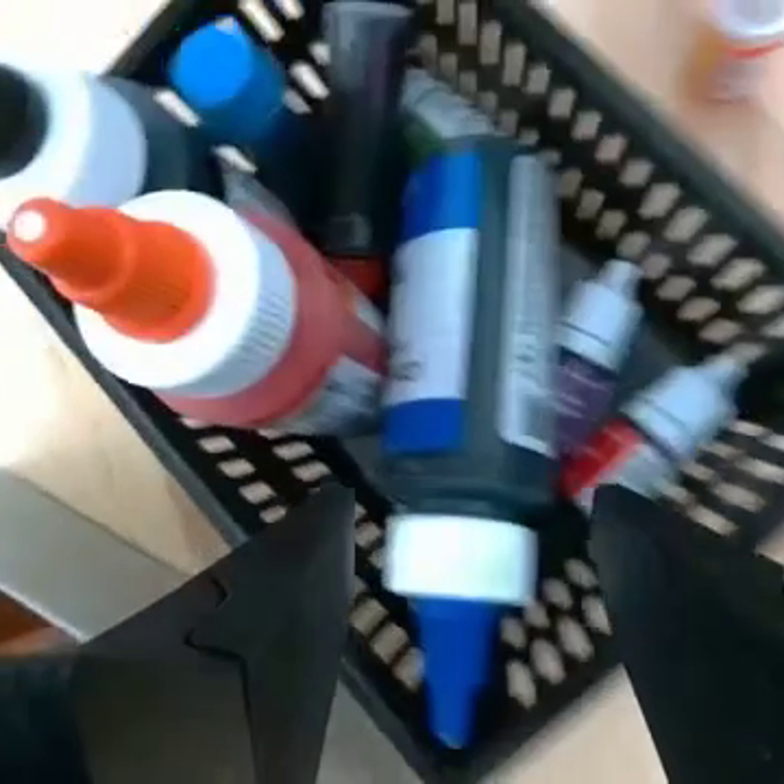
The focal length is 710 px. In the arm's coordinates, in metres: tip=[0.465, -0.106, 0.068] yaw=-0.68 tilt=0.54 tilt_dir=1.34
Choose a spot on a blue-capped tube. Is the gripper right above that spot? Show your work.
Blue-capped tube: pixel (451, 414)
Going straight down, the gripper lands at: (492, 517)
Gap right in the image: about -0.007 m
Gap up in the image: about 0.019 m
Image right, in the arm's axes = (cos(yaw), sin(yaw)) = (cos(-0.68), sin(-0.68)) = (0.778, -0.629)
Image up, in the arm's axes = (-sin(yaw), cos(yaw)) = (0.629, 0.778)
Move = gap right * image right + gap up * image up = -0.007 * (0.778, -0.629) + 0.019 * (0.629, 0.778) = (0.007, 0.019) m
New position = tip + move = (0.465, -0.106) + (0.007, 0.019) = (0.472, -0.087) m
Length of the move = sqrt(0.007^2 + 0.019^2) = 0.02025 m
Lined up (within 0.02 m)? 0.02025 >= 0.02, so no
